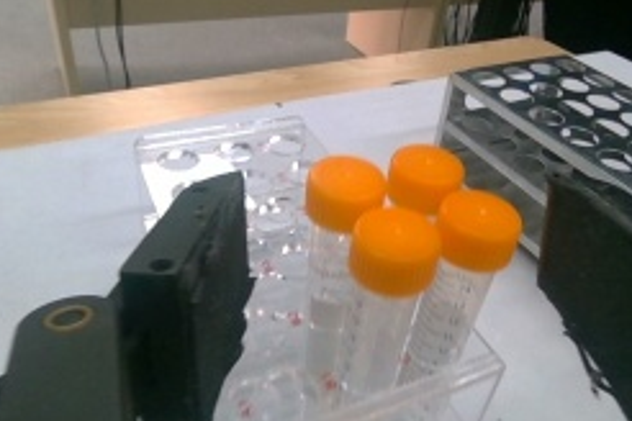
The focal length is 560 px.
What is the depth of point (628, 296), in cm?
8.0
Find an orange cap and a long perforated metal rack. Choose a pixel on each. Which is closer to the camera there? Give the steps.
Orange cap: pixel (394, 242), depth ≈ 12.5 cm
Long perforated metal rack: pixel (540, 116), depth ≈ 29.5 cm
Comparison: 12.5 < 29.5
Closer to the camera: orange cap
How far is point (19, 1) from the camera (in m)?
2.492
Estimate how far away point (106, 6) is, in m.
1.396
